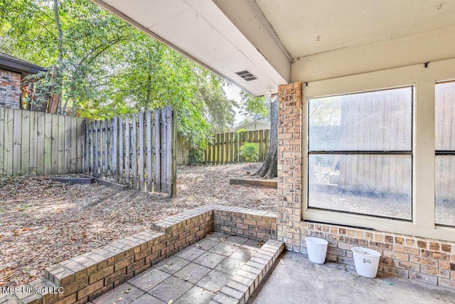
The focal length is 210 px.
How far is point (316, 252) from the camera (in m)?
2.254
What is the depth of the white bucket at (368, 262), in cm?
201.4
